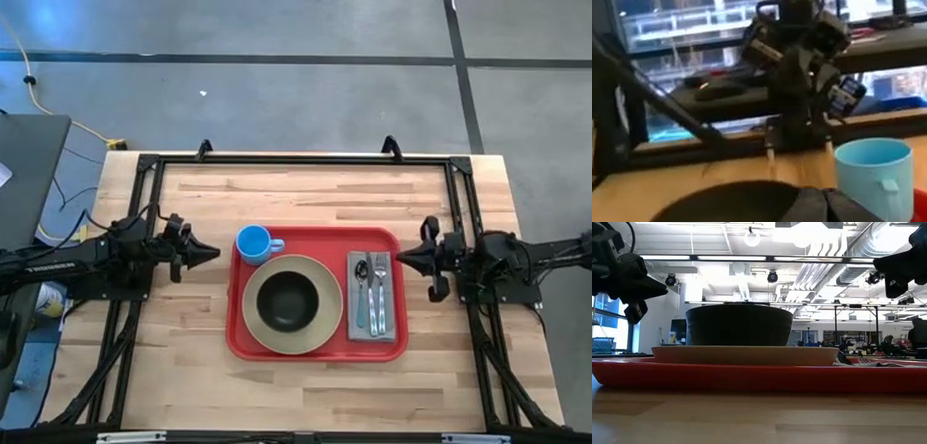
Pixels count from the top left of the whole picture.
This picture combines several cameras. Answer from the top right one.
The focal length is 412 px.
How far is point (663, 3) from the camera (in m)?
3.749
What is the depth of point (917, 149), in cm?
69.9
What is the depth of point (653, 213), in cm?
58.4
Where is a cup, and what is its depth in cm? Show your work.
Location: (875, 179)
Opposite edges: (838, 184), (913, 184)
Size in the image = 913 − 838 = 75 px
Real size ≈ 7.9 cm
Distance from the camera = focal length × real size / size in the image = 412 × 7.9 / 75 = 43.4 cm
